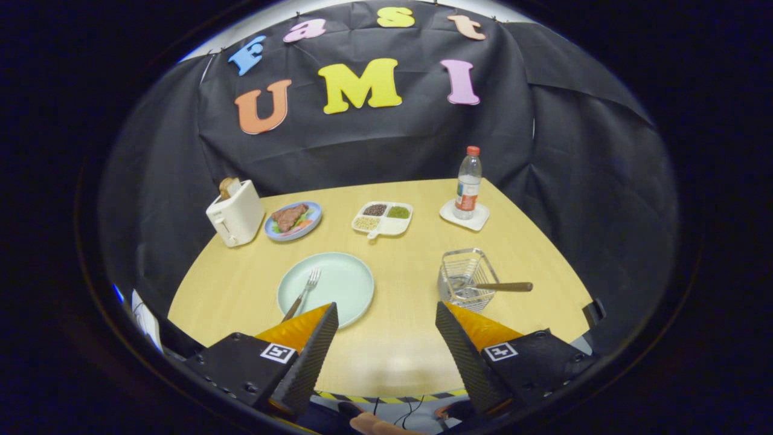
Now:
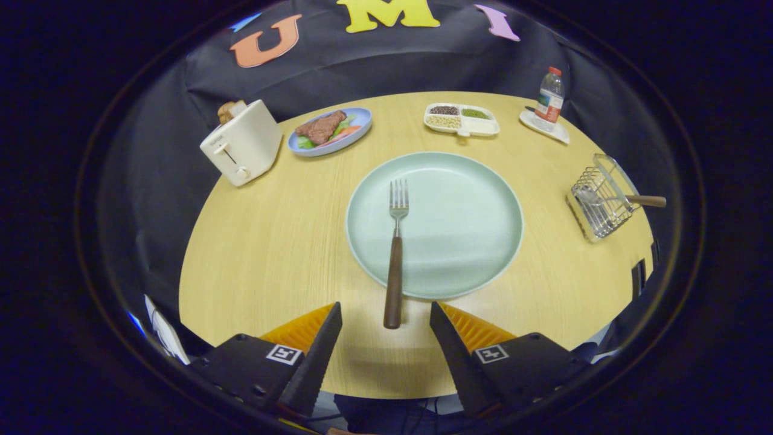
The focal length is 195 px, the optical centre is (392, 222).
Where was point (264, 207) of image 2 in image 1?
[244, 268]
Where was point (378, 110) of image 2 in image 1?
[332, 203]
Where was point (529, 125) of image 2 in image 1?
[445, 217]
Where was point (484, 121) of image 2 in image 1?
[399, 220]
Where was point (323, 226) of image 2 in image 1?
[271, 288]
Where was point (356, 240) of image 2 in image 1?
[282, 298]
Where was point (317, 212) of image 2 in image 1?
[271, 279]
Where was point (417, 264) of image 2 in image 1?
hidden
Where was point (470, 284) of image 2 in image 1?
hidden
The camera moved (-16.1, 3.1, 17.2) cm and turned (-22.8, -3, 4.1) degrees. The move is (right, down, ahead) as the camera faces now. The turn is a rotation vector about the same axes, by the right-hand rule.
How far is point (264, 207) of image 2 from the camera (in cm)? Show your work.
In image 1: (244, 268)
Lens distortion: too large to triangulate
Estimated depth ≈ 29.9 cm
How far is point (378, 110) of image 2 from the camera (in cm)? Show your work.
In image 1: (332, 203)
Lens distortion: too large to triangulate
Estimated depth ≈ 46.4 cm
